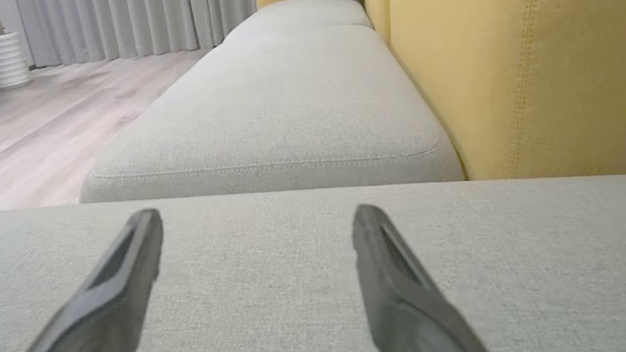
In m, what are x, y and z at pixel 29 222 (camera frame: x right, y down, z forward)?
(-0.297, 0.049, 0.465)

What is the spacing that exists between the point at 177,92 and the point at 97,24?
129.90 inches

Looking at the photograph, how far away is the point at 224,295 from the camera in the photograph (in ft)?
1.03

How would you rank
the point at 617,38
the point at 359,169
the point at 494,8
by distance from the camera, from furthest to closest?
the point at 359,169, the point at 494,8, the point at 617,38

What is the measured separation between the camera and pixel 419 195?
444mm

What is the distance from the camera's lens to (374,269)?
0.09 m

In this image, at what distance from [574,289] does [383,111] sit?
481 millimetres

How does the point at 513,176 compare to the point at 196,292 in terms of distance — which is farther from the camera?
the point at 513,176

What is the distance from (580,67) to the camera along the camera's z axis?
53.2cm

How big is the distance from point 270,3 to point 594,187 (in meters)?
2.65

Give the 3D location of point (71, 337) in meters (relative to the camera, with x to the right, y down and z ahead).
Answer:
(-0.038, 0.025, 0.070)

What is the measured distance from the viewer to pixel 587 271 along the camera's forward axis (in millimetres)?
322

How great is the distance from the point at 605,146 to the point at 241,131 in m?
0.46

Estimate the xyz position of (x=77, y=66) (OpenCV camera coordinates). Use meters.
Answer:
(-1.933, -0.909, 3.721)

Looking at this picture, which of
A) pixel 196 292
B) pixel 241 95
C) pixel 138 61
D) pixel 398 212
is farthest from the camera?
pixel 138 61

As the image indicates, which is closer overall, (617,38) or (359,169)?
(617,38)

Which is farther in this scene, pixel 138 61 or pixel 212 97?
pixel 138 61

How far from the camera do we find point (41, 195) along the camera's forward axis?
1430 millimetres

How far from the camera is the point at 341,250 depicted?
356mm

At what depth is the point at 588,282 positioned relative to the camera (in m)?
0.31

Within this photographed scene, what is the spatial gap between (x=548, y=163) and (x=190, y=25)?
362.5cm

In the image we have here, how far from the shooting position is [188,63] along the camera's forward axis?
333.0cm

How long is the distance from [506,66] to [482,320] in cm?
37.4
